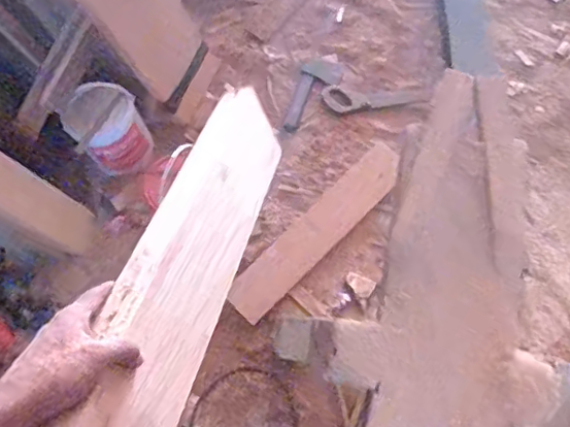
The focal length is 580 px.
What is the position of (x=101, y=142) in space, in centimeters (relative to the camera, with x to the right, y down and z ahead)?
(-47.4, -18.2, 150.7)

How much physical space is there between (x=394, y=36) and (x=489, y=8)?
29.6 cm

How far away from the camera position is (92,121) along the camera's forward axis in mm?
1477

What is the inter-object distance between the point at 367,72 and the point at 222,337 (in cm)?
82.0

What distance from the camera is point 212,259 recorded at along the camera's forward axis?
2.080 feet

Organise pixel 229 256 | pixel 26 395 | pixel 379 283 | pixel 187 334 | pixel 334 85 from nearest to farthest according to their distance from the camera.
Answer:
pixel 26 395
pixel 187 334
pixel 229 256
pixel 379 283
pixel 334 85

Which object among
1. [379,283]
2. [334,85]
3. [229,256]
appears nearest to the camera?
[229,256]

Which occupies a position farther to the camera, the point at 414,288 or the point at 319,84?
the point at 319,84

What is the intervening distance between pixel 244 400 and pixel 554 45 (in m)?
1.300

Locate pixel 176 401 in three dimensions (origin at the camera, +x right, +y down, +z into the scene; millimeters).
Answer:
(-101, 176, 542)

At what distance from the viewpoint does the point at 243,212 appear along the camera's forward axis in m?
0.720

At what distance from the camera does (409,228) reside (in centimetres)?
140.4

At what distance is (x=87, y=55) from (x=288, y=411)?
970 mm

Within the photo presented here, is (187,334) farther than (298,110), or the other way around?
(298,110)

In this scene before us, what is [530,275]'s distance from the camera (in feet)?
4.460

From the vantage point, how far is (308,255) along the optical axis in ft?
4.649

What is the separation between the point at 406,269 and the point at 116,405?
1018 millimetres

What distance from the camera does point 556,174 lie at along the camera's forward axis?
150.5 centimetres

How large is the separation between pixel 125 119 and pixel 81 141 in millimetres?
125

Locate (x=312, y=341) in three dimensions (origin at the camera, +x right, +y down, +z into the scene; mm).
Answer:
(66, 307, 1381)

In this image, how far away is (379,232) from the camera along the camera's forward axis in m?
1.423

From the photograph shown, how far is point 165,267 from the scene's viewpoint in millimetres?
556

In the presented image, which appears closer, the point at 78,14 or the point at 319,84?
the point at 78,14
